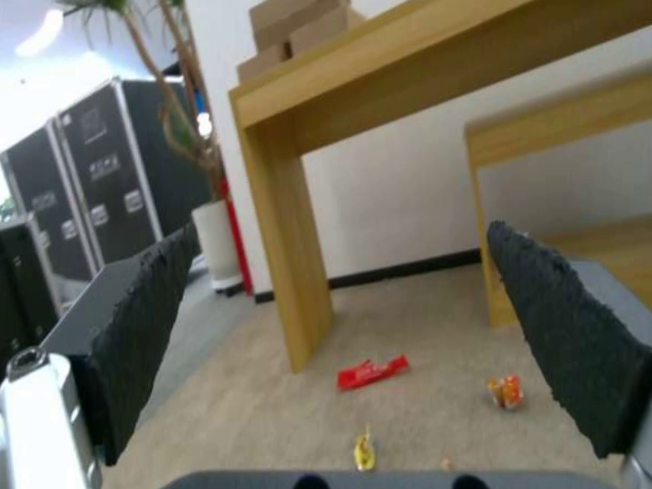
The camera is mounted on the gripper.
Input: Quick one: depth of the surface at (282, 397)? (Unit: cm) A rough figure will do. Spell it out.
Output: One hundred eighteen centimetres.
Input: I want to know how far the surface at (388, 243) is from the camera. (Unit: cm) A rough figure will do. Spell it out.
Output: One hundred seventy-two centimetres.
Input: camera to the surface at (516, 443) distance pls
(Unit: cm) A rough figure will do. Spell it out.
Output: Seventy-seven centimetres.
Input: Please report the distance between the lens and the surface at (534, 385). (Unit: cm) A rough figure will do. Spell it out.
Output: Eighty-eight centimetres.
Input: Does the gap between the lens and the surface at (39, 188) exceed 400 centimetres? Write 1 for yes and 0 for no.
Output: 0
Input: Range to the surface at (532, 162)? (Unit: cm) A rough figure will do. Spell it out.
Output: One hundred forty-three centimetres.
Input: What's the depth to the surface at (302, 80)? (Unit: cm) A rough figure will do. Spell it out.
Output: One hundred six centimetres.
Input: Checking: how far is the surface at (534, 385) from the surface at (388, 243)? (Unit: cm) A rough figure will do. Spell it out.
Output: Ninety centimetres.
